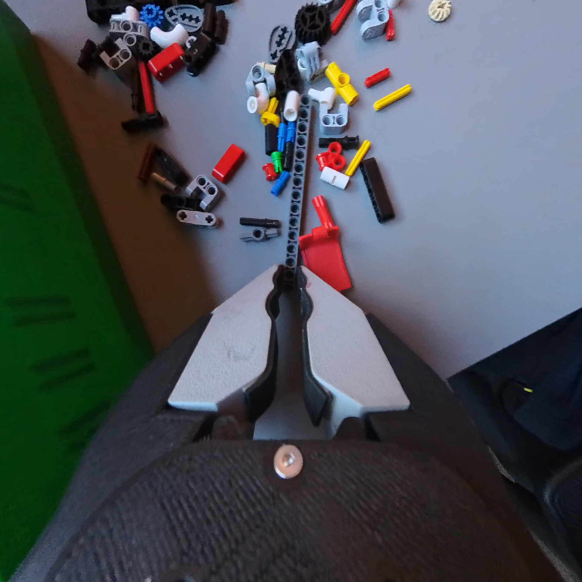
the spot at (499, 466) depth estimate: 37.6 cm.
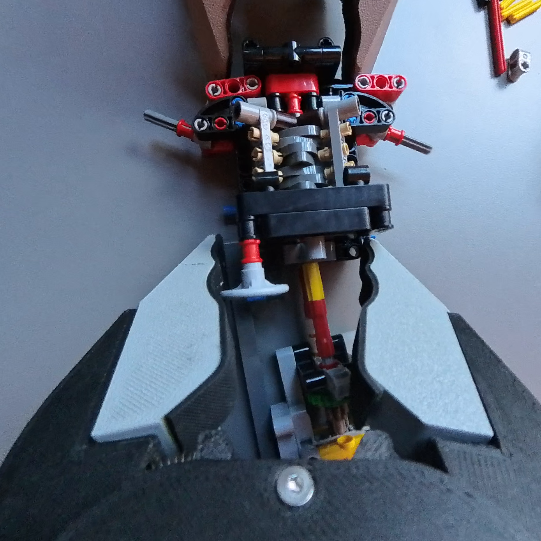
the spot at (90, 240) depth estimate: 15.1 cm.
